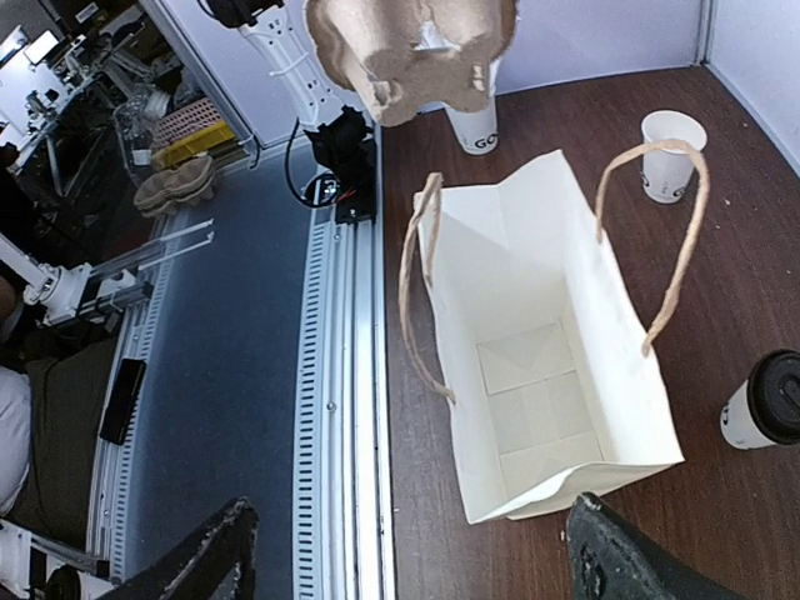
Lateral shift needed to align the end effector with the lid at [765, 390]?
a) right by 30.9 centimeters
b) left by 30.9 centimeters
a

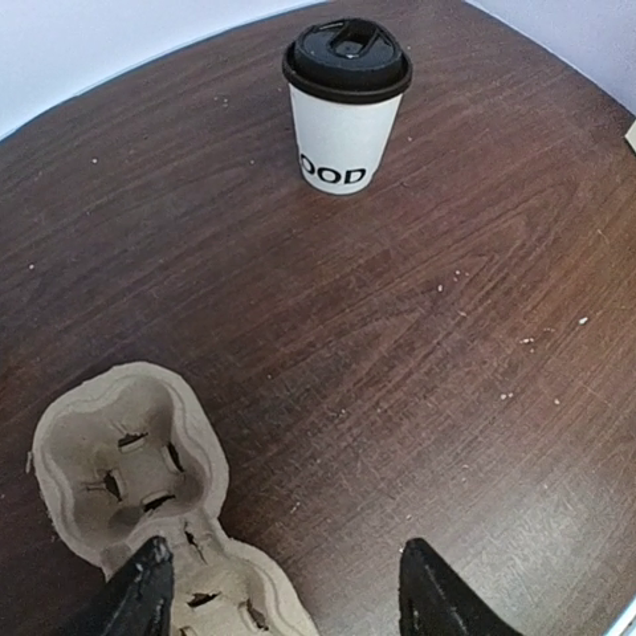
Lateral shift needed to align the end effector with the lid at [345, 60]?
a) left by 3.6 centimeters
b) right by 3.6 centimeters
b

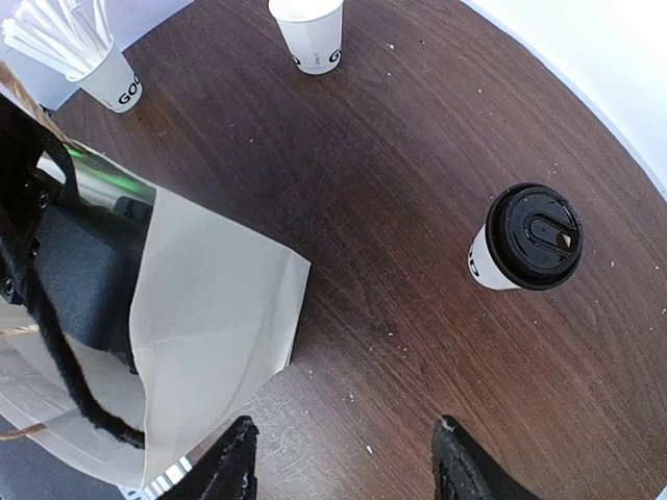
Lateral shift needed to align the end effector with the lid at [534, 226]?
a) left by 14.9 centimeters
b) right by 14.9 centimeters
b

